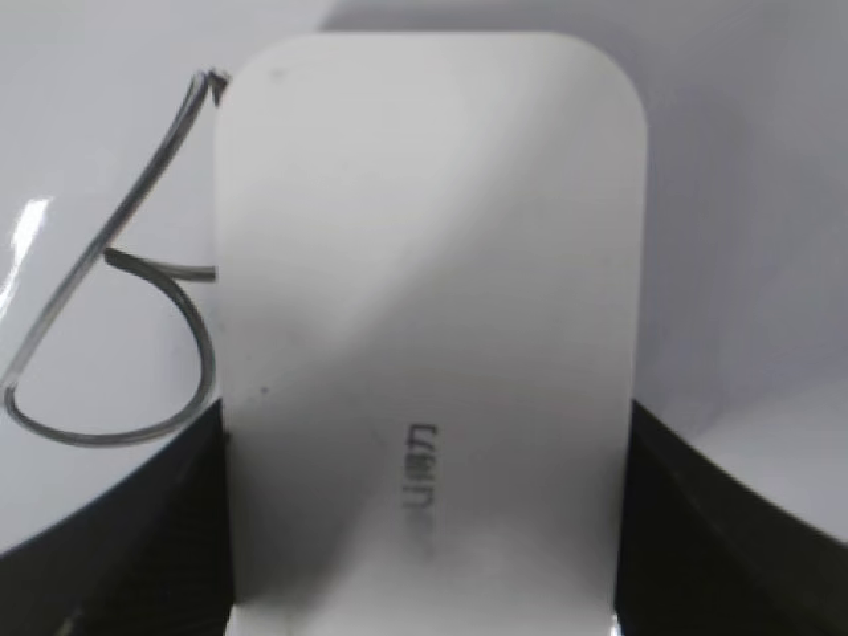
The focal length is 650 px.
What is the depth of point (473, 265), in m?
0.09
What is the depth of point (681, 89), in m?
0.14
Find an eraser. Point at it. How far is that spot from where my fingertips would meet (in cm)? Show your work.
Where the fingertips would meet: at (420, 430), depth ≈ 12.1 cm
Eraser: at (424, 318), depth ≈ 9.3 cm
Ahead = object depth - fingertip depth = 9.3 - 12.1 = -2.8 cm
Right of the fingertips ≈ 0.1 cm
Down from the fingertips ≈ -2.2 cm
Straight-line distance = sqrt(ahead^2 + right^2 + down^2) = sqrt((-2.8)^2 + 0.1^2 + (-2.2)^2) = 3.6 cm
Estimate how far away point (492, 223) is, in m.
0.09
